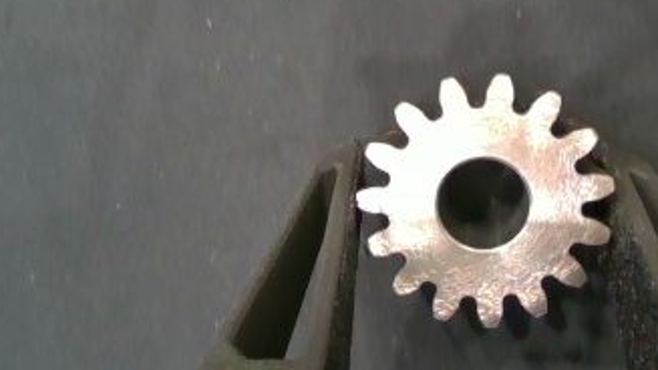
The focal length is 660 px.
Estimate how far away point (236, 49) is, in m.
0.131
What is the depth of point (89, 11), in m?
0.133
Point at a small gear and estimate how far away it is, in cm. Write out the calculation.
Pixel: (491, 218)
Endpoints: (457, 82), (511, 295)
Span in pixels = √((511 − 457)² + (295 − 82)²) = 220 px
Actual span ≈ 3.9 cm
Depth = focal length × actual span ÷ span in pixels = 660 × 3.9 ÷ 220 = 11.7 cm
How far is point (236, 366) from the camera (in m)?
0.075
